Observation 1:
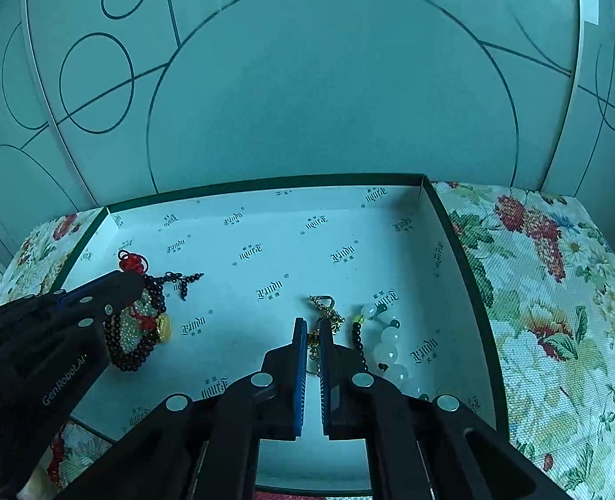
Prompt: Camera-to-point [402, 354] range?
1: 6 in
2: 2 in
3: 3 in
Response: 1: 6 in

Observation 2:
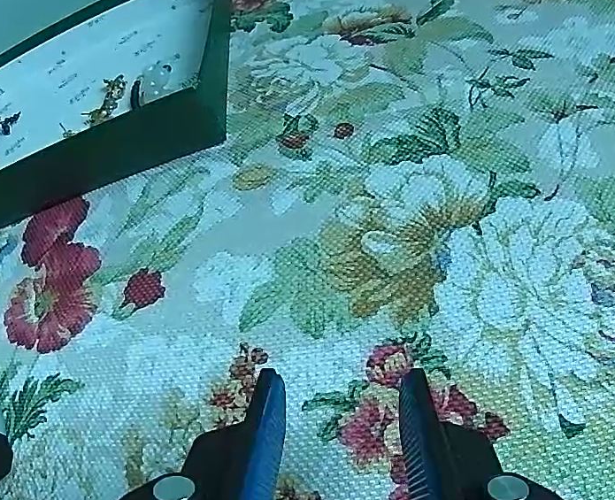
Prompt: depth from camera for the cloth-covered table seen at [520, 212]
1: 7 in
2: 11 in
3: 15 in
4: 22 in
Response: 1: 7 in

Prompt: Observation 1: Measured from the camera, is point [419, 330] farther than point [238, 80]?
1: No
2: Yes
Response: 1: No

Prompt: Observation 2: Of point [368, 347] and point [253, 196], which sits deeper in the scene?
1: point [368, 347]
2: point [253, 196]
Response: 2: point [253, 196]

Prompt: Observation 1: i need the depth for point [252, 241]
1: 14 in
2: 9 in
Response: 2: 9 in

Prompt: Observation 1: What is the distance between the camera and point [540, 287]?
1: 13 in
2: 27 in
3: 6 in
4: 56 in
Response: 3: 6 in

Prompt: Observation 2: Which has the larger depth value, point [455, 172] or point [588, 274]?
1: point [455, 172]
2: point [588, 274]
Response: 1: point [455, 172]

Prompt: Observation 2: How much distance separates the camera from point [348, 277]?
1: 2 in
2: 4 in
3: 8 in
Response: 3: 8 in

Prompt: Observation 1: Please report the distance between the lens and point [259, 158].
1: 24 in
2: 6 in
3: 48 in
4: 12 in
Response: 4: 12 in

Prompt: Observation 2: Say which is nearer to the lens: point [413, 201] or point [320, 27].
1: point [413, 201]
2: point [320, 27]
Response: 1: point [413, 201]

